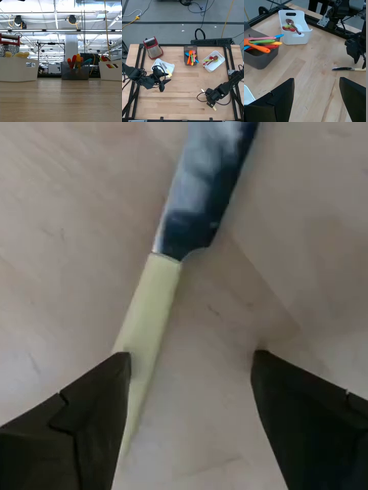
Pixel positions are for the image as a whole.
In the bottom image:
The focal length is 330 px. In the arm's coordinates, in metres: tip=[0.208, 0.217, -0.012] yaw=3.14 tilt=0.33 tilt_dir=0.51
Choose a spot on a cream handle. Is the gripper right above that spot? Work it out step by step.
Cream handle: at (142, 326)
Spot straight below the gripper: (188, 365)
Gap right in the picture ≈ -0.014 m
Gap up in the picture ≈ 0.016 m
Picture right, in the arm's axes = (cos(yaw), sin(yaw)) = (cos(3.14), sin(3.14)) = (-1.000, 0.002)
Picture up, in the arm's axes = (-sin(yaw), cos(yaw)) = (-0.002, -1.000)
Move = gap right * picture right + gap up * picture up = -0.014 * (-1.000, 0.002) + 0.016 * (-0.002, -1.000) = (0.014, -0.016) m
Target = tip + move = (0.208, 0.217) + (0.014, -0.016) = (0.222, 0.201) m
Distance to move = sqrt(0.014^2 + (-0.016)^2) = 0.021 m
Lined up (within 0.02 m)? 0.021 >= 0.02, so no
